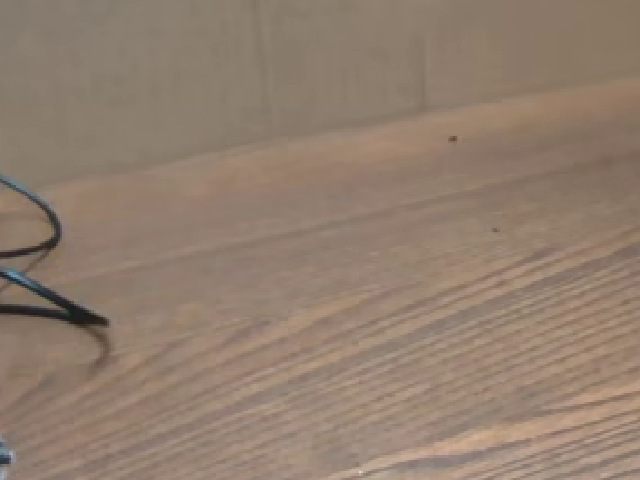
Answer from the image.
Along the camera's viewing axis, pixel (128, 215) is 54.6 centimetres out.
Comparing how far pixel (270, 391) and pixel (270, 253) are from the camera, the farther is pixel (270, 253).
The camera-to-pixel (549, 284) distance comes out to 42.4 centimetres.
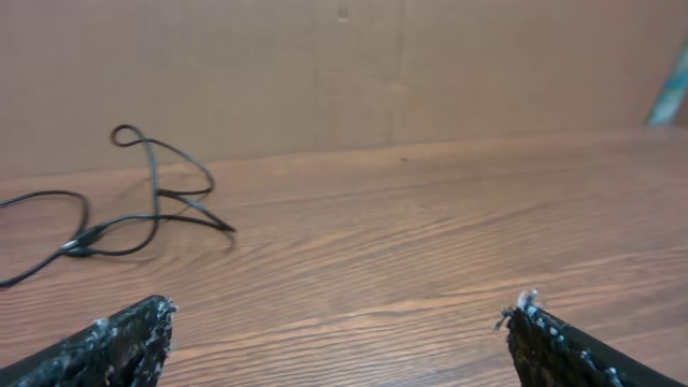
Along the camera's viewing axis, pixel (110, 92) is 51.3 centimetres out.
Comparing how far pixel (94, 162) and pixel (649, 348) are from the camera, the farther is pixel (94, 162).
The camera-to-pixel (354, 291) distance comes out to 34.1 centimetres.
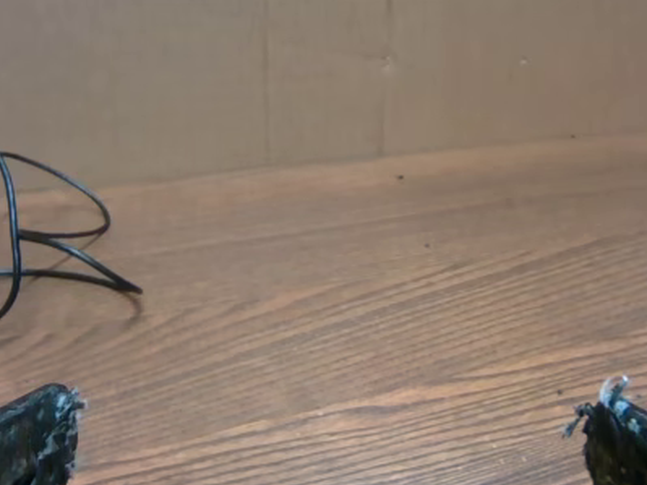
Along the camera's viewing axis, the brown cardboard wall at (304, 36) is 58.4 centimetres out.
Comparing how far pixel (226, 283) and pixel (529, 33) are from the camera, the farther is pixel (529, 33).
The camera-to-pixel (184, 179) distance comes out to 60.7 centimetres.
